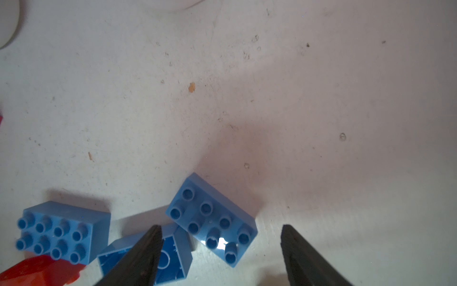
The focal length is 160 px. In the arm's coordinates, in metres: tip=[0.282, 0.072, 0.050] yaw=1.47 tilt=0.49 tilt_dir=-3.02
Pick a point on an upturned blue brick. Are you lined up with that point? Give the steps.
Upturned blue brick: at (173, 257)
Where the gripper would land: (221, 216)
Error right in the picture ≈ -0.037 m
Error up in the picture ≈ -0.032 m
Picture right, in the arm's axes = (cos(yaw), sin(yaw)) = (cos(1.47), sin(1.47)) = (0.101, 0.995)
Picture up, in the arm's axes = (-sin(yaw), cos(yaw)) = (-0.995, 0.101)
Move = error right × picture right + error up × picture up = -0.037 × (0.101, 0.995) + (-0.032) × (-0.995, 0.101) = (0.028, -0.040) m
New position = tip + move = (0.282, 0.072) + (0.028, -0.040) = (0.310, 0.032) m
Distance to move = √(0.028² + (-0.040)²) = 0.049 m
Lined up (within 0.02 m)? 0.049 ≥ 0.02, so no
